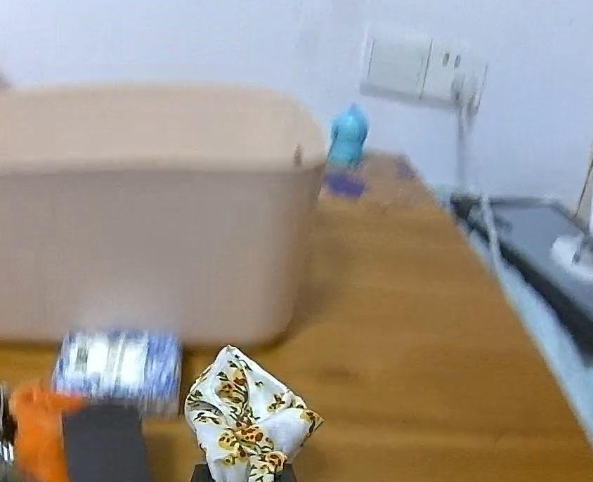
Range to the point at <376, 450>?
Approx. 25.0cm.
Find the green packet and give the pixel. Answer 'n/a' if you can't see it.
n/a
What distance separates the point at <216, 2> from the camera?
Approx. 63.0cm.
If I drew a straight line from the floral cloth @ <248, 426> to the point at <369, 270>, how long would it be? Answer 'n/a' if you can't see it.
Approx. 29.1cm.
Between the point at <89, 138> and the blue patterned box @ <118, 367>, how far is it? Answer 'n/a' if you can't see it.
Approx. 24.7cm.
